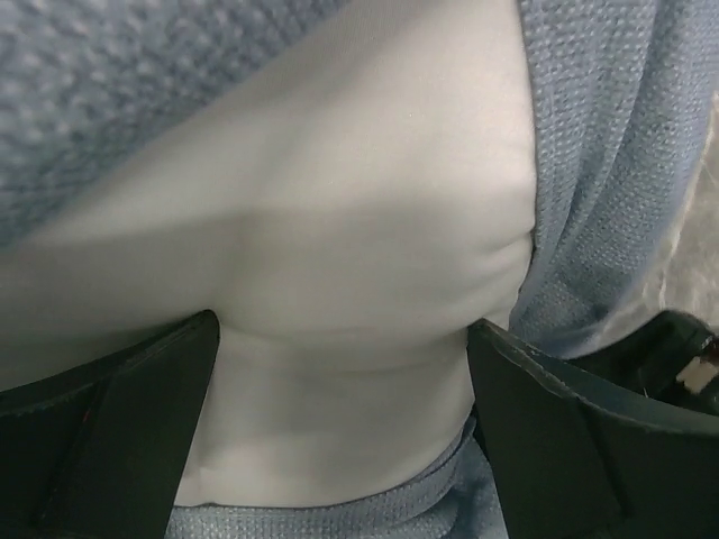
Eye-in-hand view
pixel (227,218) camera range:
4.4 inches.
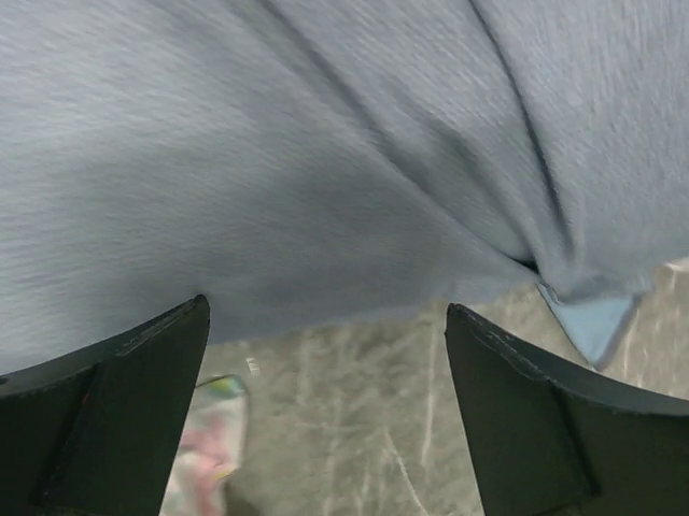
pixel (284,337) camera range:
11.7 inches.
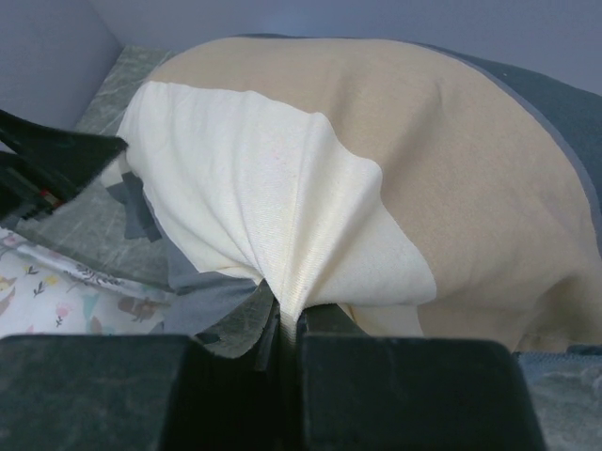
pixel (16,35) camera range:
24.1 inches.
